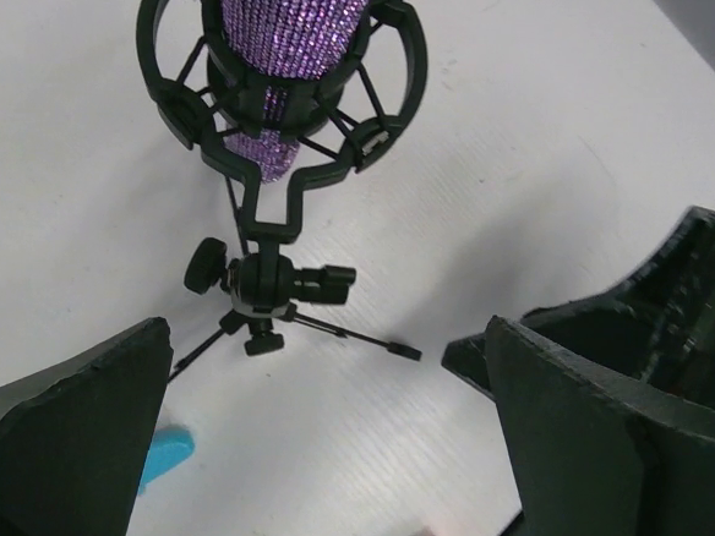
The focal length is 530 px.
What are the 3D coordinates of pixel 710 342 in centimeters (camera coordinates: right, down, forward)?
(11.6, 2.5, 17.7)

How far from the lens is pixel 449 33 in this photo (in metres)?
0.387

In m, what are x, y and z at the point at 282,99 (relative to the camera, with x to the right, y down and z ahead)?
(-0.024, -0.053, 0.164)

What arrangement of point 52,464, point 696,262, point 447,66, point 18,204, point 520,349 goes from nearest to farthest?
point 52,464
point 520,349
point 696,262
point 18,204
point 447,66

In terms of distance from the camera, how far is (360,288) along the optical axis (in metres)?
0.353

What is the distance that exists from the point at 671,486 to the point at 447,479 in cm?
30.3

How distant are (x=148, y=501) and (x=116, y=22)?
0.309 meters

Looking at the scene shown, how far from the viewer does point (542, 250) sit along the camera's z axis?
0.383 m

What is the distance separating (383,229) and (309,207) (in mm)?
53

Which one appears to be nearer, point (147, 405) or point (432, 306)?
point (147, 405)

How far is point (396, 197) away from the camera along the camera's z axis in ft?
1.198

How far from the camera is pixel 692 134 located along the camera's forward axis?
0.419 m

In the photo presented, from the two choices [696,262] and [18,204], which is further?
[18,204]

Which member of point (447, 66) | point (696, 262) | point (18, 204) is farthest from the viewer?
point (447, 66)

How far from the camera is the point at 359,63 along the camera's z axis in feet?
0.534

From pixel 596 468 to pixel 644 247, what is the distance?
35.9cm

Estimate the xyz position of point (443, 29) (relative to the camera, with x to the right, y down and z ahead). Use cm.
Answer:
(6.2, -17.5, 38.6)

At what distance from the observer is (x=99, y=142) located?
0.329 metres

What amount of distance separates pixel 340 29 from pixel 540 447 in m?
0.115

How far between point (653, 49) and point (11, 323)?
0.504 metres

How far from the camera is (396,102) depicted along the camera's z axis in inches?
14.68

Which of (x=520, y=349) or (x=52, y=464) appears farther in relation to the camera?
(x=520, y=349)

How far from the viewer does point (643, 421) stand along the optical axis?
7.8cm
